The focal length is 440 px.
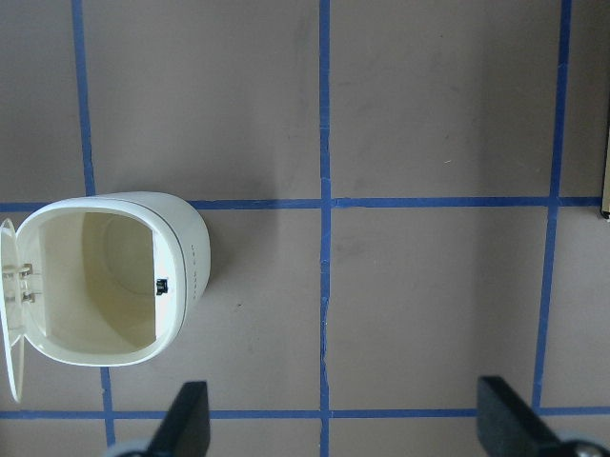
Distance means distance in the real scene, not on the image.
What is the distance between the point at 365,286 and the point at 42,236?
0.30 metres

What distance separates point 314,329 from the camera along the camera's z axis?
479mm

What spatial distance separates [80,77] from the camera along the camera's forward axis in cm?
43.5

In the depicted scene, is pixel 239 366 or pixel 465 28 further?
pixel 239 366

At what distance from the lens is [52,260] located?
36.8 centimetres

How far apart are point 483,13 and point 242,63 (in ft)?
0.78

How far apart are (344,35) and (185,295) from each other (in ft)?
0.94

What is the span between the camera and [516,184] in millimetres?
452

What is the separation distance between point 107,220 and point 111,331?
0.386ft

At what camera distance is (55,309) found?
364 mm

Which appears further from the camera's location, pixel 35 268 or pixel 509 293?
pixel 509 293

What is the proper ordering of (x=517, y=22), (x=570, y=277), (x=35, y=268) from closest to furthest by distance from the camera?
(x=35, y=268), (x=517, y=22), (x=570, y=277)

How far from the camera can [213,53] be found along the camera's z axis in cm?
43.2

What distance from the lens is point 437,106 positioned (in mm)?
439

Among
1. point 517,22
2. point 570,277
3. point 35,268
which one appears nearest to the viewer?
point 35,268

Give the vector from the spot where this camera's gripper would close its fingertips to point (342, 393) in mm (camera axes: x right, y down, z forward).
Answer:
(25, 128, 331)

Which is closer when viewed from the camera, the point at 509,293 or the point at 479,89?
the point at 479,89

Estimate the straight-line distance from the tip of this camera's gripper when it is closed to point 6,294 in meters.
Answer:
0.28

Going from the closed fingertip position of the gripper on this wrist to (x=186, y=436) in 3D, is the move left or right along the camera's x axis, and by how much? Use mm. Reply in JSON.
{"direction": "left", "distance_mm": 44}

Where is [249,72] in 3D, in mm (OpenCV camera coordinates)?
(-61, -151, 435)

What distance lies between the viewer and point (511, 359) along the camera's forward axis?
19.04 inches

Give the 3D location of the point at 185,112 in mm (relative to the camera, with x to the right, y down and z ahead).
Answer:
(-125, -113, 441)

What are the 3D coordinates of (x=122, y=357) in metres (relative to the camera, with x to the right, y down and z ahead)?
(-0.146, 0.103, 0.342)

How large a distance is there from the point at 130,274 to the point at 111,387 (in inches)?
5.37

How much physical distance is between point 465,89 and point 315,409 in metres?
0.38

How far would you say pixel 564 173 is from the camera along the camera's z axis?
0.45 meters

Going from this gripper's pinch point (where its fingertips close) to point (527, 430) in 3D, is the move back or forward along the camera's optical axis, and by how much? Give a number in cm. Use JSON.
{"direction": "back", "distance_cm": 4.7}
